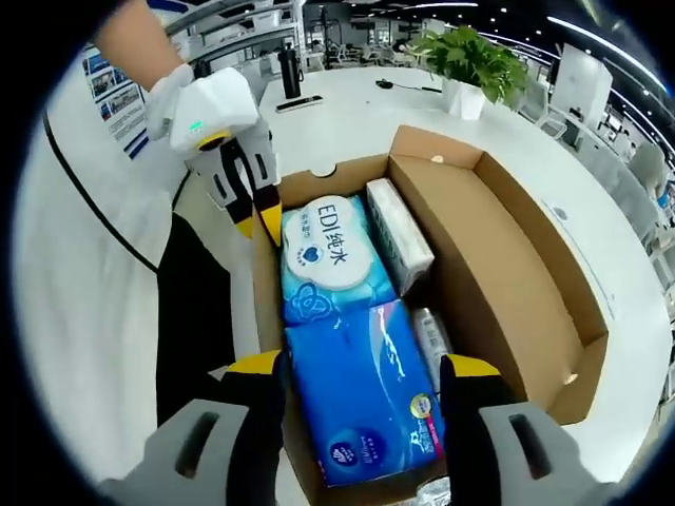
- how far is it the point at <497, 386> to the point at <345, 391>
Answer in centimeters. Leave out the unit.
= 7.6
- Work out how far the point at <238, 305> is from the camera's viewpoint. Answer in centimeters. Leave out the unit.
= 26.7
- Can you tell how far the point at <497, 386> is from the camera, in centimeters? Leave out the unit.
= 6.5
